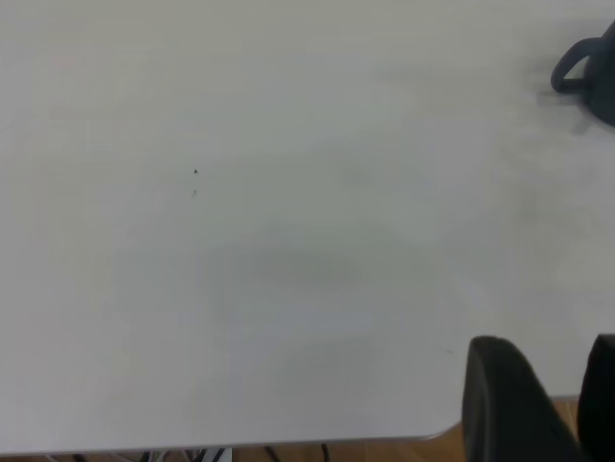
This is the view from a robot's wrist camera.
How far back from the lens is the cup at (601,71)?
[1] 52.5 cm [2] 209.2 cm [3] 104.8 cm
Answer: [1]
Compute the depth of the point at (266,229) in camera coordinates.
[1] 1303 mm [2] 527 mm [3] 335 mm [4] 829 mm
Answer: [2]
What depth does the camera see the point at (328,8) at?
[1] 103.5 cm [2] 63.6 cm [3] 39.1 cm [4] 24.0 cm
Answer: [2]
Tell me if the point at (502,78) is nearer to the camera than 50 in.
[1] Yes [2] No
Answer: [1]
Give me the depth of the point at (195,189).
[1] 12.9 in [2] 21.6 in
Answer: [2]
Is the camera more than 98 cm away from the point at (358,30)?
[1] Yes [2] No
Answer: [2]
